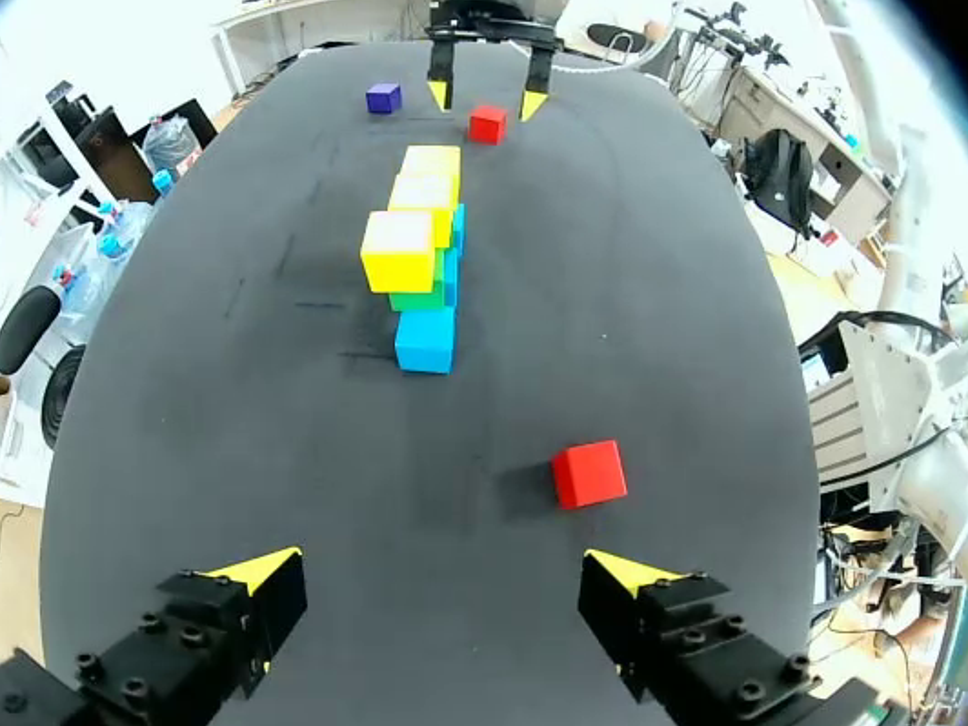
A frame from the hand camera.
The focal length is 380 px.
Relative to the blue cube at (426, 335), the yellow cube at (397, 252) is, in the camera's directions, 1.1 cm to the left, 2.8 cm up and 5.1 cm back.
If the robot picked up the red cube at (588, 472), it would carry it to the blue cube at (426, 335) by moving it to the left in the frame.
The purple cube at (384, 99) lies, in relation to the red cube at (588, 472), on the left side of it in the image.
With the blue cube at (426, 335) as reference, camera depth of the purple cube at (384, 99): farther.
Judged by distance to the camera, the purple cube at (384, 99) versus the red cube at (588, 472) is farther.
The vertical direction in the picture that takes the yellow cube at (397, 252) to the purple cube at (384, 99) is up.
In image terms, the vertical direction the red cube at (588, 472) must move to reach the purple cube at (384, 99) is up.
